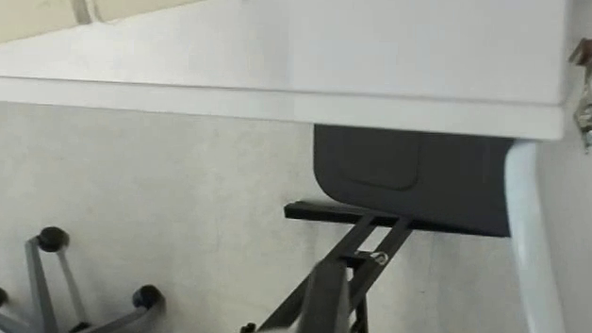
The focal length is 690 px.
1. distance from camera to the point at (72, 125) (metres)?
2.11m
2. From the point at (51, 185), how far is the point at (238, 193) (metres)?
0.66m
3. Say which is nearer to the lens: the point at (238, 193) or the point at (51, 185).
the point at (238, 193)
